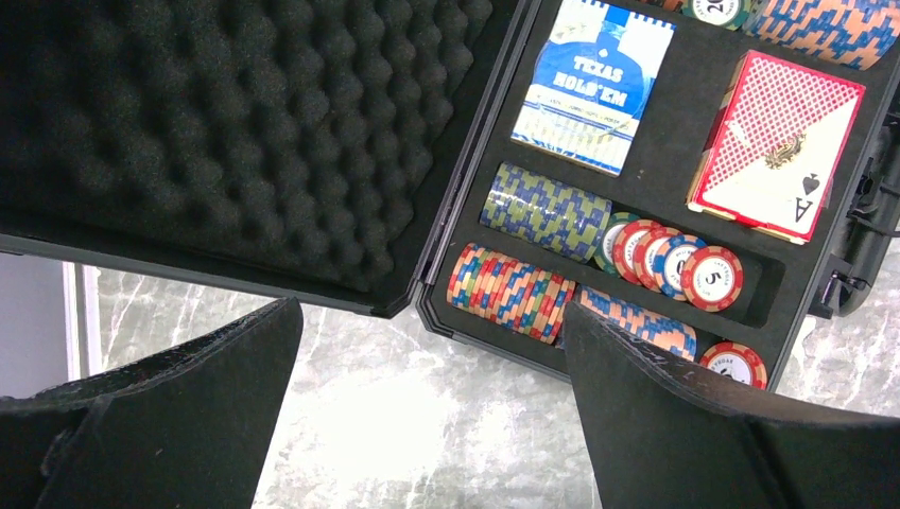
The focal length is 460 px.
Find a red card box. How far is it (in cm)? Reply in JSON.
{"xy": [775, 143], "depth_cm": 24.8}
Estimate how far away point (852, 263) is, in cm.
28.1
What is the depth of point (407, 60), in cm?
24.6
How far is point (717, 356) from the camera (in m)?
0.268
